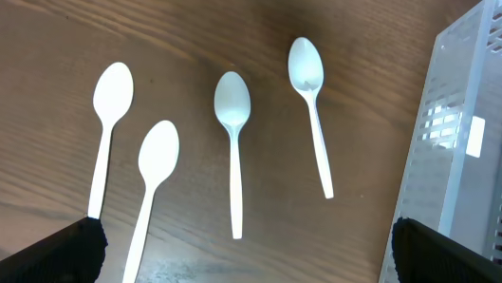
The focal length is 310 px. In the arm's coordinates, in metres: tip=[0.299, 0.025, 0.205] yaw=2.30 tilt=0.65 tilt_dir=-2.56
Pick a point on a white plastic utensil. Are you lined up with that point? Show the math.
White plastic utensil: at (231, 100)
Where the gripper would land if it went straight down: (219, 198)
Error right in the picture ≈ 0.009 m
Error up in the picture ≈ 0.099 m
Picture right, in the arm's axes = (cos(yaw), sin(yaw)) = (cos(2.30), sin(2.30)) = (-0.666, 0.746)
Picture up, in the arm's axes = (-sin(yaw), cos(yaw)) = (-0.746, -0.666)
Move = error right * picture right + error up * picture up = 0.009 * (-0.666, 0.746) + 0.099 * (-0.746, -0.666) = (-0.080, -0.059) m
New position = tip + move = (0.299, 0.025) + (-0.080, -0.059) = (0.219, -0.034) m
Distance to move = sqrt((-0.080)^2 + (-0.059)^2) = 0.099 m
Lined up (within 0.02 m)? 0.099 >= 0.02, so no
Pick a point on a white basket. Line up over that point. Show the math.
White basket: at (474, 192)
Where the gripper would land if it went straight down: (219, 198)
Error right in the picture ≈ 0.274 m
Error up in the picture ≈ 0.008 m
Picture right, in the arm's axes = (cos(yaw), sin(yaw)) = (cos(2.30), sin(2.30)) = (-0.666, 0.746)
Picture up, in the arm's axes = (-sin(yaw), cos(yaw)) = (-0.746, -0.666)
Move = error right * picture right + error up * picture up = 0.274 * (-0.666, 0.746) + 0.008 * (-0.746, -0.666) = (-0.188, 0.199) m
New position = tip + move = (0.299, 0.025) + (-0.188, 0.199) = (0.111, 0.224) m
Distance to move = sqrt((-0.188)^2 + 0.199^2) = 0.274 m
Already lined up (within 0.02 m)? 0.274 >= 0.02, so no
